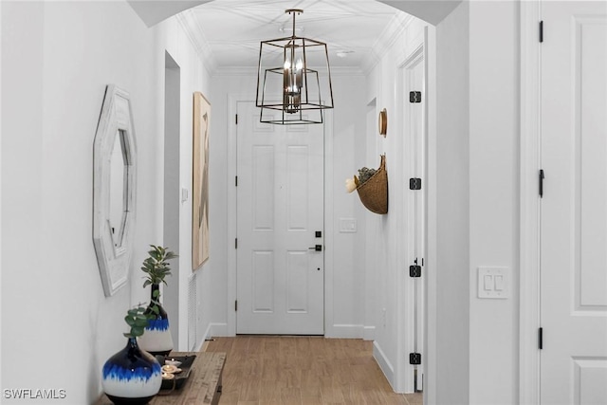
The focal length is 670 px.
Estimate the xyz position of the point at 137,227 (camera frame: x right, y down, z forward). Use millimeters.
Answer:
(-718, 107, 2902)

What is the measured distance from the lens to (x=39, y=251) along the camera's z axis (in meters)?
1.70

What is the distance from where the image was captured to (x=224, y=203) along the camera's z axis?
6.42m

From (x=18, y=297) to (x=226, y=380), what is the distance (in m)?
3.48

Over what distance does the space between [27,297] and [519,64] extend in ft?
6.07

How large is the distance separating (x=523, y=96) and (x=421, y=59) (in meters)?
1.92

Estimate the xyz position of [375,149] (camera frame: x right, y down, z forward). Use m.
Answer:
(0.65, -0.48, 6.05)

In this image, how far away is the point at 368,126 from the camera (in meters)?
6.36

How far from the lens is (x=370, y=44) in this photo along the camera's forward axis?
5.32 meters

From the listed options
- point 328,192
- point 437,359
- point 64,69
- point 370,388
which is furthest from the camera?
point 328,192

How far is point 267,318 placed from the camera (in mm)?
6484

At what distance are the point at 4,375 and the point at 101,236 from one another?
0.70 metres

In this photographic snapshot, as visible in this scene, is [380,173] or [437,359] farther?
[380,173]

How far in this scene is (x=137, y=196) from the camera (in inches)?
109

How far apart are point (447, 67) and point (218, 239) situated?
3.99 meters

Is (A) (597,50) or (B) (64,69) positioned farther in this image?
(A) (597,50)

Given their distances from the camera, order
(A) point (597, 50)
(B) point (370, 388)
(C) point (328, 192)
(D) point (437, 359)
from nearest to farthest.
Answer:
(A) point (597, 50), (D) point (437, 359), (B) point (370, 388), (C) point (328, 192)

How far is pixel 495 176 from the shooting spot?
2.49 meters

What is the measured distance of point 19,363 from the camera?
1.62 meters

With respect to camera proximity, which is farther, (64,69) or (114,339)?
(114,339)

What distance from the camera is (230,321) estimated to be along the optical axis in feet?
21.1

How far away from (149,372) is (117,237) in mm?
549

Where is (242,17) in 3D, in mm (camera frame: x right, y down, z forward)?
(-415, -1254, 4535)
